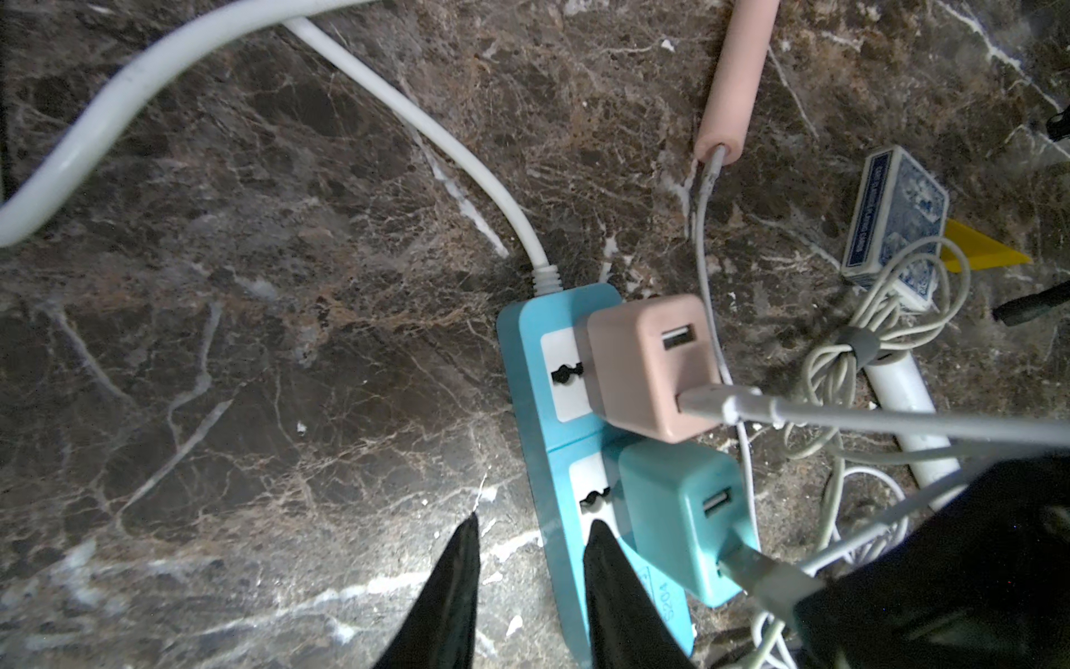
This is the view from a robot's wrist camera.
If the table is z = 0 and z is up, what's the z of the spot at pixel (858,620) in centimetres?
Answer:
11.0
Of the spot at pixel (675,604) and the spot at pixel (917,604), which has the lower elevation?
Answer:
spot at pixel (675,604)
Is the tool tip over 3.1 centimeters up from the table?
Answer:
Yes
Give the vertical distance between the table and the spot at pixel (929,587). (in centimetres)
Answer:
11.3
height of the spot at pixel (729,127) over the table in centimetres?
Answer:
2.0
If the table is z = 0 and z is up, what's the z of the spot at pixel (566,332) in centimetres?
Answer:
3.1
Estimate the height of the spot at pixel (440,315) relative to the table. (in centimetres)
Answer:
0.0
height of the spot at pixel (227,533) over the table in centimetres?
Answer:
0.0
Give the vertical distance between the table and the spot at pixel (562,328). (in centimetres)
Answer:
3.1
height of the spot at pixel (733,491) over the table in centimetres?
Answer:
7.6
